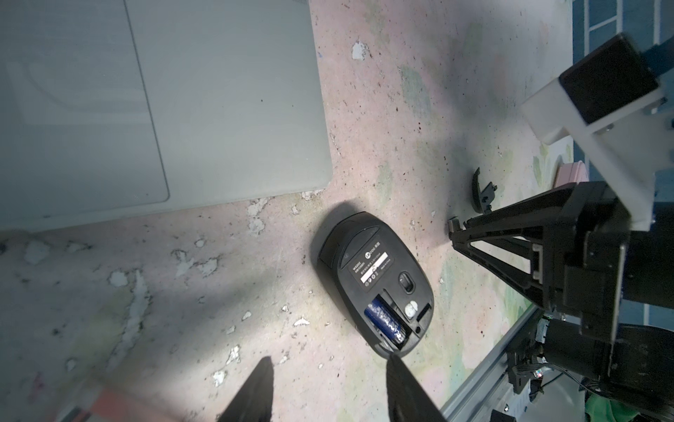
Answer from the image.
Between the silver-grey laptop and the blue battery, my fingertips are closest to the blue battery.
